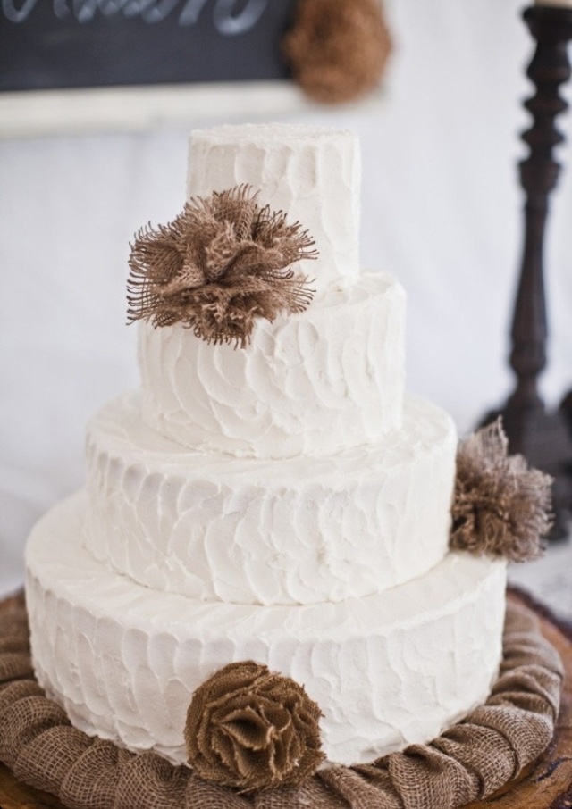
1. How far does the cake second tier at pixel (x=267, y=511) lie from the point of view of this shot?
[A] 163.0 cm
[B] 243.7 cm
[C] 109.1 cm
[C]
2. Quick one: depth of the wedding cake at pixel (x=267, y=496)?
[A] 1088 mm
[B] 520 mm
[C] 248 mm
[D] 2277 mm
[A]
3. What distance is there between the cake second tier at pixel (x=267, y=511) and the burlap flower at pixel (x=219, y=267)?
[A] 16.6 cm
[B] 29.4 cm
[A]
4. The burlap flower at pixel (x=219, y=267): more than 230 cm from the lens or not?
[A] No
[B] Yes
[A]
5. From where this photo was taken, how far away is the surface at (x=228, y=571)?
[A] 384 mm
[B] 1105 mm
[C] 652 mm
[B]
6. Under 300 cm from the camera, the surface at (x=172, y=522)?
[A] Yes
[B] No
[A]
